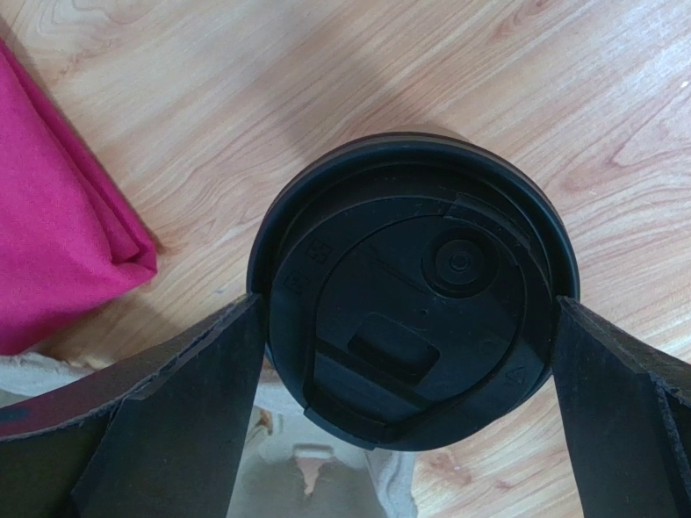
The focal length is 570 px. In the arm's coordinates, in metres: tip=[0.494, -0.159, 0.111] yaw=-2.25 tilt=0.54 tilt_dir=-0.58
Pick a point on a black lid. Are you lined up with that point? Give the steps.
Black lid: at (415, 267)
Going straight down, the gripper lands at: (407, 313)
Gap right in the picture: about 0.003 m
Gap up in the picture: about 0.018 m
Picture right, in the arm's axes = (cos(yaw), sin(yaw)) = (cos(-2.25), sin(-2.25)) = (-0.628, -0.778)
Picture up, in the arm's axes = (-sin(yaw), cos(yaw)) = (0.778, -0.628)
Move = gap right * picture right + gap up * picture up = 0.003 * (-0.628, -0.778) + 0.018 * (0.778, -0.628) = (0.012, -0.014) m
New position = tip + move = (0.494, -0.159) + (0.012, -0.014) = (0.506, -0.173) m
Distance to move = sqrt(0.012^2 + (-0.014)^2) = 0.018 m
Lined up (within 0.02 m)? 0.018 < 0.02, so yes
